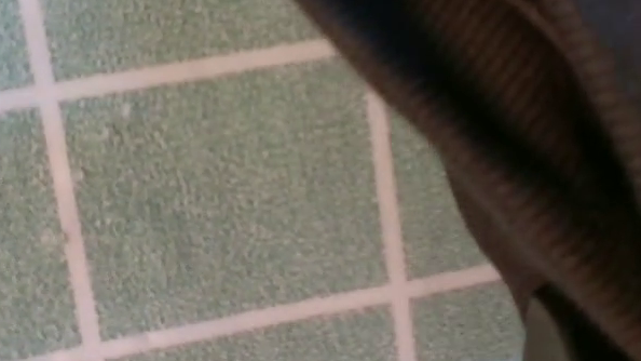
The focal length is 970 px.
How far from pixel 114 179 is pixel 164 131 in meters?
0.01

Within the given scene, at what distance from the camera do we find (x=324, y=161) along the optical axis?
5.83 inches

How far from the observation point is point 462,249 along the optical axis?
0.512 feet

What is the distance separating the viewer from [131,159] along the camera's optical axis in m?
0.14

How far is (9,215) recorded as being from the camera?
141 millimetres

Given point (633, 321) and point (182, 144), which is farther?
point (182, 144)

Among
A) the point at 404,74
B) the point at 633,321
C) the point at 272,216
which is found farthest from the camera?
the point at 272,216

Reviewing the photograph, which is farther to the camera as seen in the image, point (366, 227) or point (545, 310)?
point (366, 227)

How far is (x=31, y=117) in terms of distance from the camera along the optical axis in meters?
0.14

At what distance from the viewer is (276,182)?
14.7 cm

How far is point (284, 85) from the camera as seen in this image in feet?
0.47

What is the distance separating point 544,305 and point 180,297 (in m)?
0.06

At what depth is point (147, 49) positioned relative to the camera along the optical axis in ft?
0.45

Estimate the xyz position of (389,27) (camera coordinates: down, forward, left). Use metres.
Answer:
(-0.020, 0.129, -0.009)

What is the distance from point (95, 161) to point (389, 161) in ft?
0.15

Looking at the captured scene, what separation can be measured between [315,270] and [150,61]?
0.136 feet

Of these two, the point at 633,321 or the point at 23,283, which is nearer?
the point at 633,321

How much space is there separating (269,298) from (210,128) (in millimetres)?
29

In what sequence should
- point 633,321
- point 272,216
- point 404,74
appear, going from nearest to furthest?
1. point 633,321
2. point 404,74
3. point 272,216

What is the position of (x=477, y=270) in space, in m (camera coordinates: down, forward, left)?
(0.014, 0.158, -0.025)

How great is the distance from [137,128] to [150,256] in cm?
2.0

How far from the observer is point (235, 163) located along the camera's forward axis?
14.5 centimetres

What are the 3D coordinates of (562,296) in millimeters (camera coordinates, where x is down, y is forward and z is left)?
(13, 112, -27)
